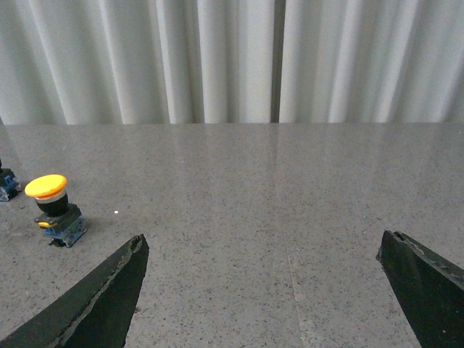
Question: Distance from the jaw tips to the yellow cap at (x=47, y=186) along the approach axis?
Answer: 6.9 inches

Question: What's the horizontal offset of the yellow cap at (x=47, y=186) from the tool tip in this view?
Answer: Left: 7.9 inches

